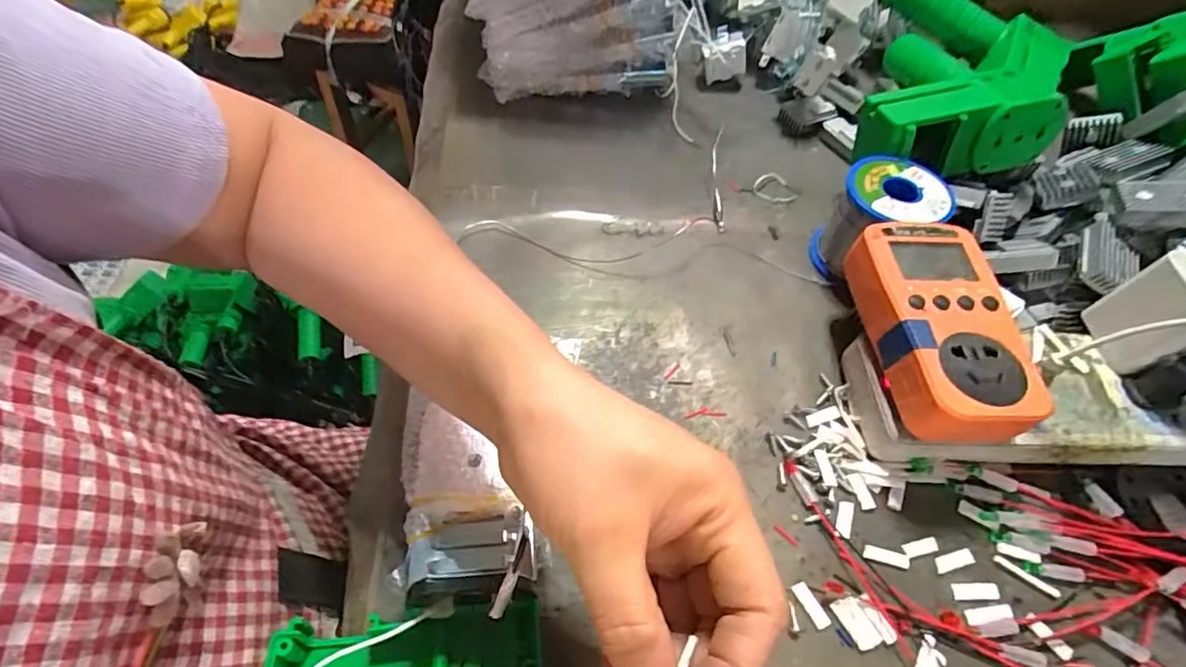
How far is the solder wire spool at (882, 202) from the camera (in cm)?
38.3
